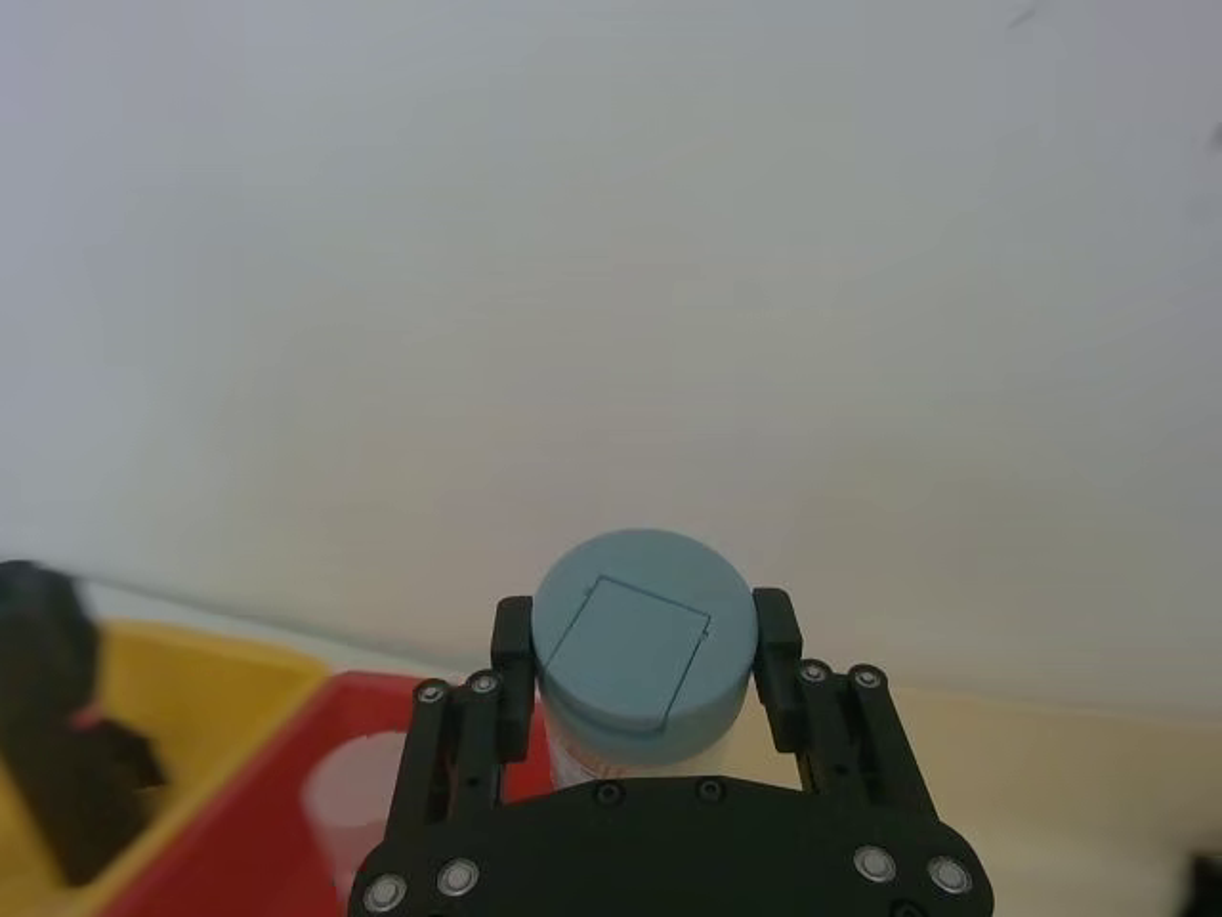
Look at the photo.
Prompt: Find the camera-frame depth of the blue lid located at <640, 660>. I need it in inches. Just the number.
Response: 6.0

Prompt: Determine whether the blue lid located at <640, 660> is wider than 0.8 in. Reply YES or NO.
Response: YES

